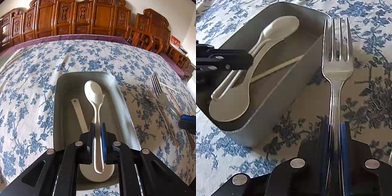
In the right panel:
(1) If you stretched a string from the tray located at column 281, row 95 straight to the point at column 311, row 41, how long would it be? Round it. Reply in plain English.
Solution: In the real scene, the tray located at column 281, row 95 and the point at column 311, row 41 are separated by 12 centimetres, point to point.
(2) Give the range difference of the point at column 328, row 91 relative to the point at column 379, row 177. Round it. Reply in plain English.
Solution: The depth offset of the point at column 328, row 91 relative to the point at column 379, row 177 is 18 centimetres.
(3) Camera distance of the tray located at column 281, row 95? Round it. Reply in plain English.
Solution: The tray located at column 281, row 95 lies at roughly 21 centimetres from the camera.
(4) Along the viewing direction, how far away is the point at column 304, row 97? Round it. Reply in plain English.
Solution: The distance from the camera to the point at column 304, row 97 is 25 centimetres.
